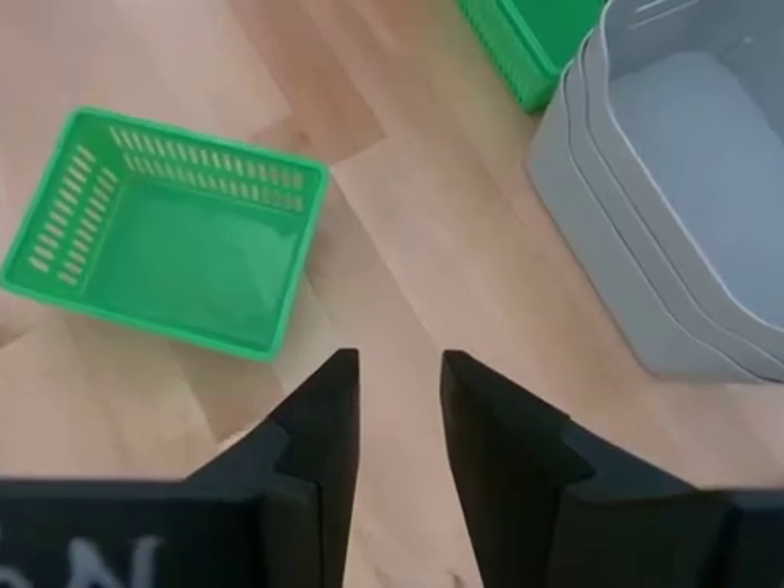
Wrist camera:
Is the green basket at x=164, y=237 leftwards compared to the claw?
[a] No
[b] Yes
[b]
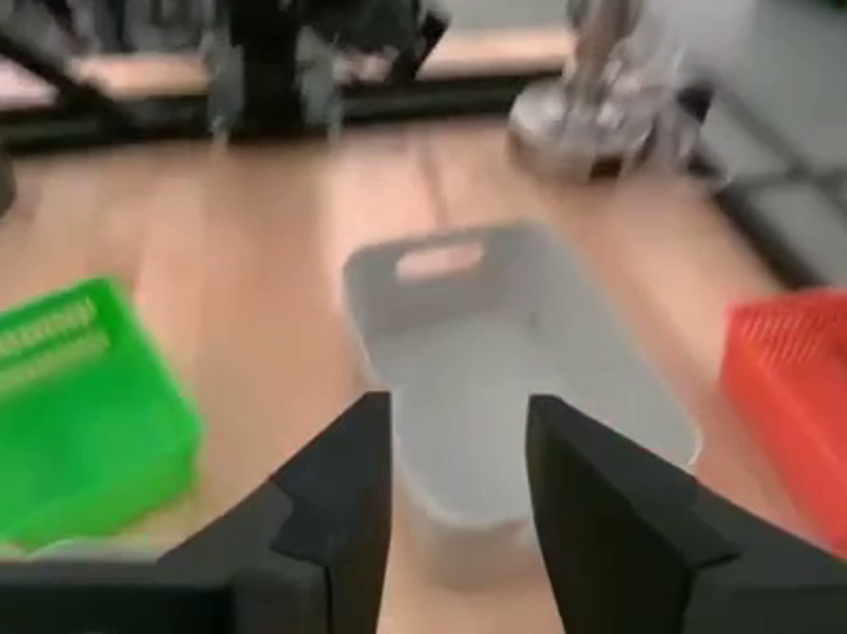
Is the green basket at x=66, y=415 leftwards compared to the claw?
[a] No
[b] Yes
[b]
